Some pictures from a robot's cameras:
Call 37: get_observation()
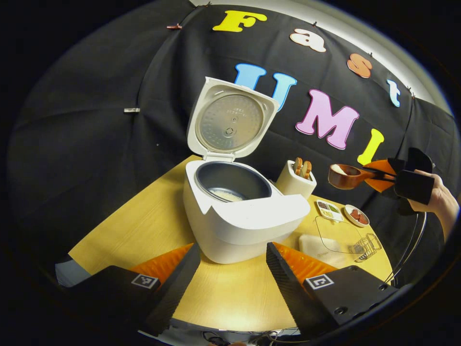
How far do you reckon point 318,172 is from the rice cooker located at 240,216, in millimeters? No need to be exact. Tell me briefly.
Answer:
About 778 millimeters apart.
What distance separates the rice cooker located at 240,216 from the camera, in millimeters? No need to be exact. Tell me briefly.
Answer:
About 221 millimeters.
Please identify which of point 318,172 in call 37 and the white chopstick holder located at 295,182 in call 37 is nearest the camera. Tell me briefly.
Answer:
Closer: the white chopstick holder located at 295,182 in call 37
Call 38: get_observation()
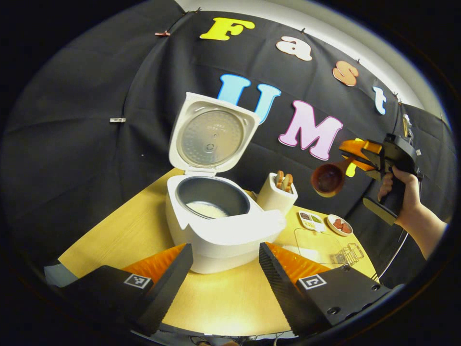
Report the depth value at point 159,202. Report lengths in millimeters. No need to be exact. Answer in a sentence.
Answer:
It's about 506 millimeters away.
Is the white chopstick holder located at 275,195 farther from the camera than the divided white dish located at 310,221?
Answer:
No
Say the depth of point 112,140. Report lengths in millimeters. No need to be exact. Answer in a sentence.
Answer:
Its depth is about 657 millimeters.
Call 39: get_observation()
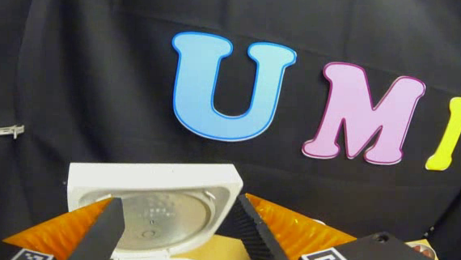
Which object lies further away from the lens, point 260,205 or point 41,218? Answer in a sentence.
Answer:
Point 41,218 is further.
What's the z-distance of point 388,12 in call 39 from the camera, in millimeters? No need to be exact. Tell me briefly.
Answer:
Close to 560 millimeters.
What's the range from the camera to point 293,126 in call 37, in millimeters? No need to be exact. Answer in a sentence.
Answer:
It's roughly 730 millimeters from the lens.
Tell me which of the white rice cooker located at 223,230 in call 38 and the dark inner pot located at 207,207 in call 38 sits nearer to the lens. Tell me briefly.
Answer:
The white rice cooker.
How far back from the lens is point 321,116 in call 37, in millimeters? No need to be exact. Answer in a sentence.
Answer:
It's roughly 674 millimeters from the lens.
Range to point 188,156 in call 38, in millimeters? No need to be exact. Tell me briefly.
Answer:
Maybe 428 millimeters.
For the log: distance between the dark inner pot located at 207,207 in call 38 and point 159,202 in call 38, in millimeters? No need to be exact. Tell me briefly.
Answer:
Straight line: 185 millimeters.
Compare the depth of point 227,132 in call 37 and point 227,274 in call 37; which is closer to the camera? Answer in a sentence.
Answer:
The closer one is point 227,274 in call 37.
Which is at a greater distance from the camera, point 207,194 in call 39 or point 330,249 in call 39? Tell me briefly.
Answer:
Looks like point 207,194 in call 39.
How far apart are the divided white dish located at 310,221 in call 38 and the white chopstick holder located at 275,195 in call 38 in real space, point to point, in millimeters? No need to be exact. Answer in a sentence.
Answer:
I'd say 323 millimeters.
